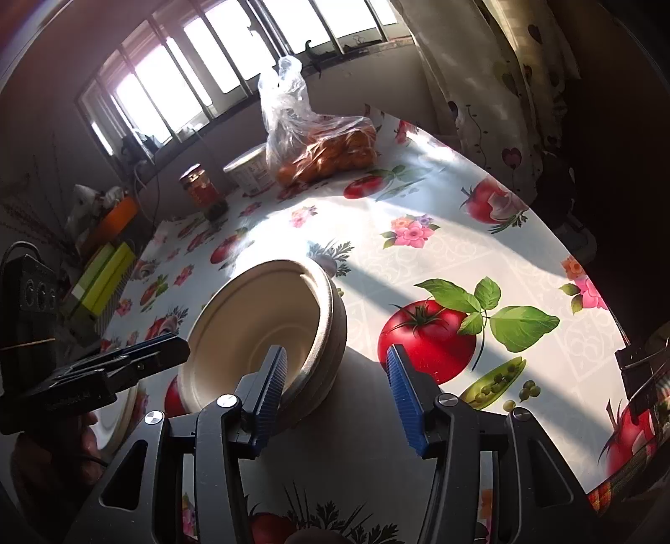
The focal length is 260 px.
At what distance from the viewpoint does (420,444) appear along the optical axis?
2.66 inches

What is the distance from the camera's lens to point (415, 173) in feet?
1.04

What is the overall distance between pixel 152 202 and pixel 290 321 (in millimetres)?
884

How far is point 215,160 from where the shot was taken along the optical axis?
0.67 m

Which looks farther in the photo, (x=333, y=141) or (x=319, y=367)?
(x=333, y=141)

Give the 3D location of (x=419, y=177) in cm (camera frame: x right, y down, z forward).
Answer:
(11.1, -14.1, 30.6)

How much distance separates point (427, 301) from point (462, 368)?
0.198 ft

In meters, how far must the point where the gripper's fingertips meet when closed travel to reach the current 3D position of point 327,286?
0.04

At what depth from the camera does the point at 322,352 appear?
4.72 inches

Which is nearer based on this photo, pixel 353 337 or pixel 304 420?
pixel 304 420

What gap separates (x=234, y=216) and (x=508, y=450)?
552 mm

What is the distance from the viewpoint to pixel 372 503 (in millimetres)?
106

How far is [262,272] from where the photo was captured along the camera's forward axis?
0.18 meters

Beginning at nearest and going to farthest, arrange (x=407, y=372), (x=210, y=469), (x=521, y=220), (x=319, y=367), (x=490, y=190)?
(x=210, y=469)
(x=407, y=372)
(x=319, y=367)
(x=521, y=220)
(x=490, y=190)

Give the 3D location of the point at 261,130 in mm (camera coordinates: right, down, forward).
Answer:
(-213, -446, 626)

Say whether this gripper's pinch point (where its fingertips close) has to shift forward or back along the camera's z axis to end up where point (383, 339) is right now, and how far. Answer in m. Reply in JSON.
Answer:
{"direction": "forward", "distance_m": 0.051}

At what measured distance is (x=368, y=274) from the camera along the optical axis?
0.754 feet

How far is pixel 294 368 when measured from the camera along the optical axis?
17.2 cm

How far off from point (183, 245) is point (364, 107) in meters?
0.60

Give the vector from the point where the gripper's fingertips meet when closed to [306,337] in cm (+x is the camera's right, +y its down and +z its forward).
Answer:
(-2.1, 0.1, 5.0)

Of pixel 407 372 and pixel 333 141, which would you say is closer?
pixel 407 372

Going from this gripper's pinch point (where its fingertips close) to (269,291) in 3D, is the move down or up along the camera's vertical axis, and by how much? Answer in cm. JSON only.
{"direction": "up", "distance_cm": 3.2}

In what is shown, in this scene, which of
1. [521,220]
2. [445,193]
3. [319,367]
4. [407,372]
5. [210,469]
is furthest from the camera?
[445,193]

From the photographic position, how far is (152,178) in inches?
26.37

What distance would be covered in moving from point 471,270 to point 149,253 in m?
0.76

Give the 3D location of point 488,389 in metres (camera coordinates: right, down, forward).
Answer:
(0.091, 0.063, 0.124)

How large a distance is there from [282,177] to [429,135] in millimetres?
276
